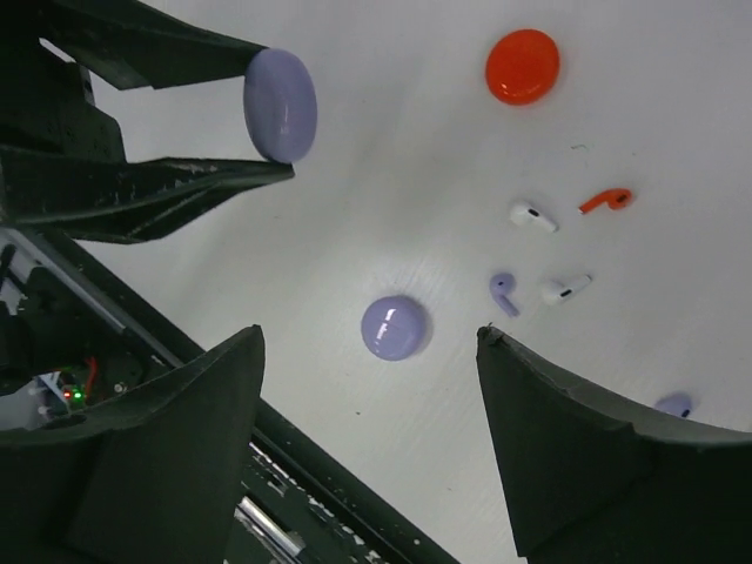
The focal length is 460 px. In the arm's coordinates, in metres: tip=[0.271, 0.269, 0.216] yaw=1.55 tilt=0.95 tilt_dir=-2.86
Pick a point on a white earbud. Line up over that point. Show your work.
White earbud: pixel (555, 293)
Going straight down, the gripper lands at: (476, 306)
Error right in the image ≈ 0.054 m
Error up in the image ≈ 0.011 m
Image right, in the arm's axes = (cos(yaw), sin(yaw)) = (cos(1.55), sin(1.55)) = (0.021, 1.000)
Image up, in the arm's axes = (-sin(yaw), cos(yaw)) = (-1.000, 0.021)
Move = error right · image right + error up · image up = 0.054 · (0.021, 1.000) + 0.011 · (-1.000, 0.021) = (-0.010, 0.054) m
Goal = tip + move = (0.271, 0.269) + (-0.010, 0.054) = (0.261, 0.323) m
Length of the move = √((-0.010)² + 0.054²) = 0.055 m
Lined up already (within 0.02 m)? 0.055 ≥ 0.02, so no
